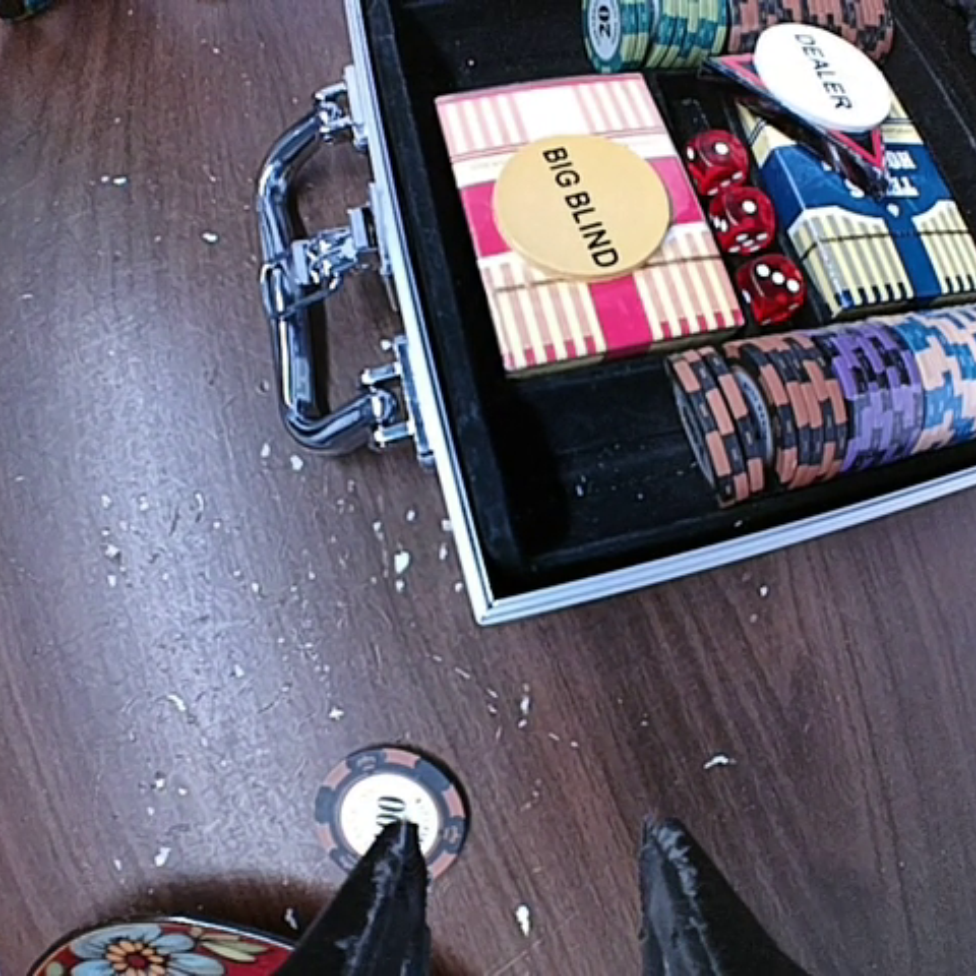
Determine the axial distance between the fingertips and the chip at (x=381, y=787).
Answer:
approx. 0.057 meters
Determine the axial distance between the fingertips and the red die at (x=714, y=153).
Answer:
approx. 0.151 meters
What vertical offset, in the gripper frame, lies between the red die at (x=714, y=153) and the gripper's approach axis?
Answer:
up: 0.103 meters
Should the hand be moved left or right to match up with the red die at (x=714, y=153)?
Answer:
right
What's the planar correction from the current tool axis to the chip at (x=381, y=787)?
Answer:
left: 0.039 meters; down: 0.053 meters
